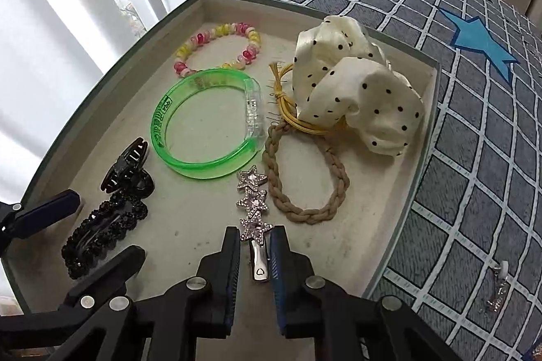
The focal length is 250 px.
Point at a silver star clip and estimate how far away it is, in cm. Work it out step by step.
Position in the image: (249, 179)
Opposite edges: (238, 178), (266, 176)
Apparent size = √((266 - 238)² + (178 - 176)²) = 28 px
Actual size ≈ 1.6 cm
Depth = focal length · actual size / apparent size = 250 · 1.6 / 28 = 14.3 cm
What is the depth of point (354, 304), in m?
0.07
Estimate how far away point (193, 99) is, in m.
0.17
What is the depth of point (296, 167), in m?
0.14
